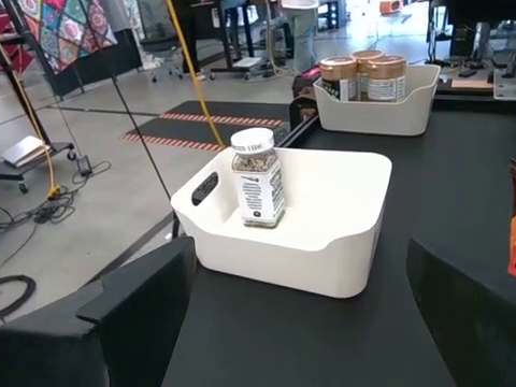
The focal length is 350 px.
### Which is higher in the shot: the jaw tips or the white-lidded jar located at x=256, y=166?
The white-lidded jar located at x=256, y=166.

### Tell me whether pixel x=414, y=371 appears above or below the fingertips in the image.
Below.

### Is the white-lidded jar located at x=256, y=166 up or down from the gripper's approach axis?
Down.

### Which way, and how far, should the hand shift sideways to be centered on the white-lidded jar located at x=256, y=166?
Left: 0.025 metres.

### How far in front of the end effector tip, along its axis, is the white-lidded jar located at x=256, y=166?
Approx. 0.265 metres.

